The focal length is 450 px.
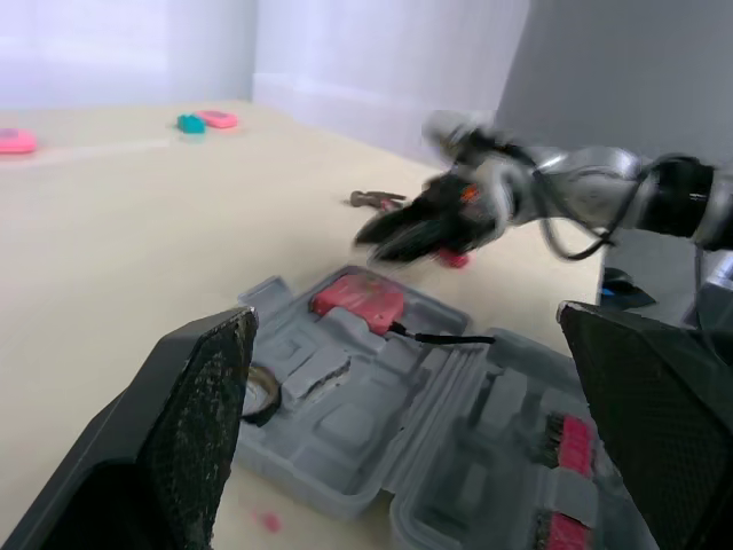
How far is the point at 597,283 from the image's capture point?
0.489m

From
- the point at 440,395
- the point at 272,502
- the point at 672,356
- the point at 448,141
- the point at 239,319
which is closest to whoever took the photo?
the point at 672,356

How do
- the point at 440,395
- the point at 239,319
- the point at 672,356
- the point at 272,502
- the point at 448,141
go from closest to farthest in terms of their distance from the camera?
the point at 672,356 → the point at 239,319 → the point at 272,502 → the point at 440,395 → the point at 448,141

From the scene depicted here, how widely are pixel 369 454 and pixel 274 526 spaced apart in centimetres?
5.6

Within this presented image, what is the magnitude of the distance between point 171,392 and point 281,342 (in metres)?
0.228

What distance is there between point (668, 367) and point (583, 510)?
18.8 cm

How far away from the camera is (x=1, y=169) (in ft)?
1.482

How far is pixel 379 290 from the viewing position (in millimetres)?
352

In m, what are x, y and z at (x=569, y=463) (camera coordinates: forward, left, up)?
(0.242, -0.111, -0.102)

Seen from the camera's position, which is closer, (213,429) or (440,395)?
(213,429)

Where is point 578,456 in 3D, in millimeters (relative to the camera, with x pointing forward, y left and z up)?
(247, -118, -100)

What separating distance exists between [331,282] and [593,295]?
0.932ft

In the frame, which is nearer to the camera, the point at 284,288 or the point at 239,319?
the point at 239,319

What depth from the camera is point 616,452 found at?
0.080m

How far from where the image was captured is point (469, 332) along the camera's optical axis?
1.099ft

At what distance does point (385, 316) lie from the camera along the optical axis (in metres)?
0.324

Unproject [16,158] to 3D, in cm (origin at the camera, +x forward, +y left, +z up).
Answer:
(47.9, 37.8, 12.7)

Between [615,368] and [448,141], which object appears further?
[448,141]

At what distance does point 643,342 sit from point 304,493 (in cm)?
17.7

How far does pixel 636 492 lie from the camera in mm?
75

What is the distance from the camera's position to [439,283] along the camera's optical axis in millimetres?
421

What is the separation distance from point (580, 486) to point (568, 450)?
2.5 cm

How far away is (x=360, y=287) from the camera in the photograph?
350mm
